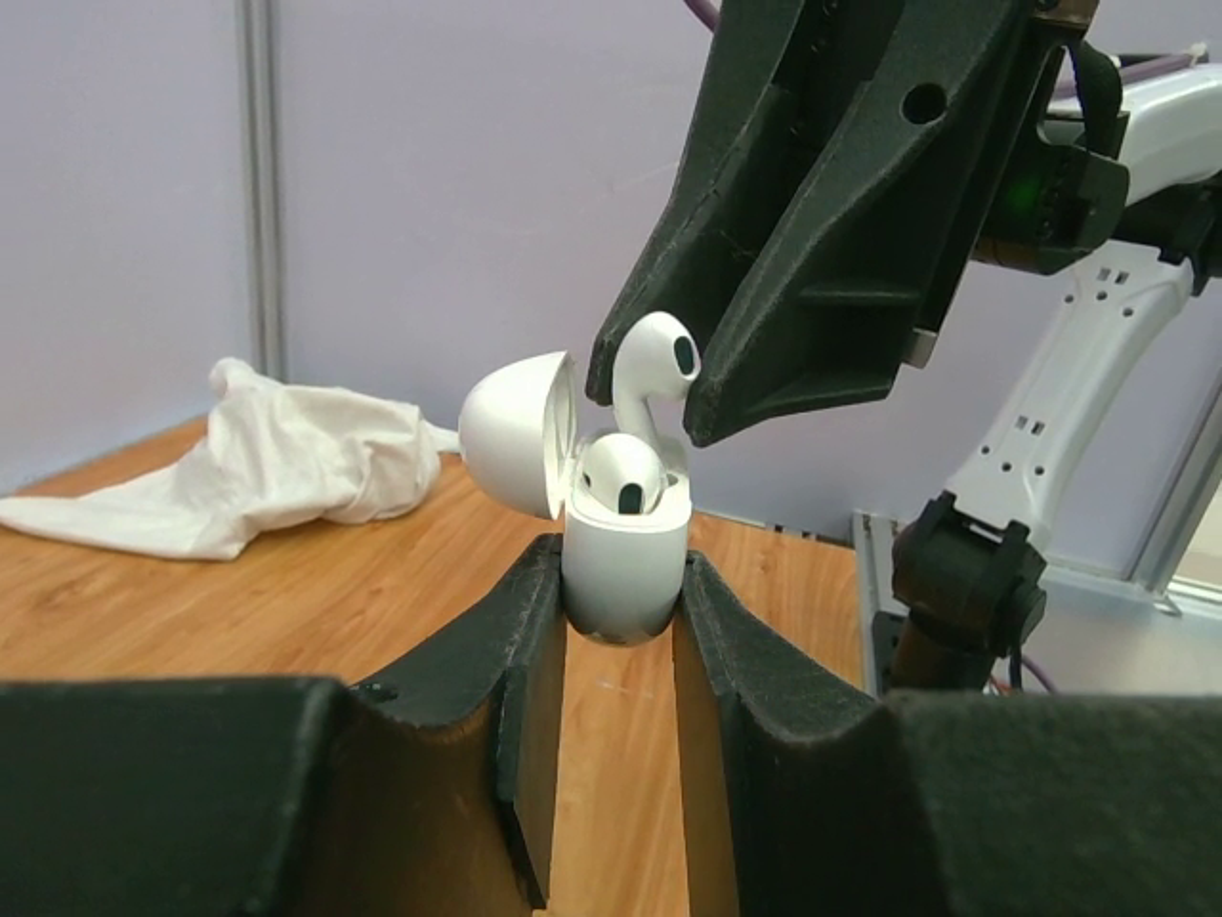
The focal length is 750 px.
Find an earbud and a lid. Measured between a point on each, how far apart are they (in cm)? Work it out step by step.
Earbud: pixel (655, 362), depth ≈ 12.5 cm
Lid: pixel (520, 415), depth ≈ 11.6 cm
Gap across the image ≈ 2.4 cm
Depth gap = 12.5 - 11.6 = 0.9 cm
Total distance = sqrt(gap across the image^2 + depth gap^2) = sqrt(2.4^2 + 0.9^2) = 2.6 cm
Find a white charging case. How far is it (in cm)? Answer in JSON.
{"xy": [621, 562], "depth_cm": 11.1}
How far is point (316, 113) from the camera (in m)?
0.81
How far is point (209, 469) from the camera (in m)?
0.62
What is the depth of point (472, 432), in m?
0.12
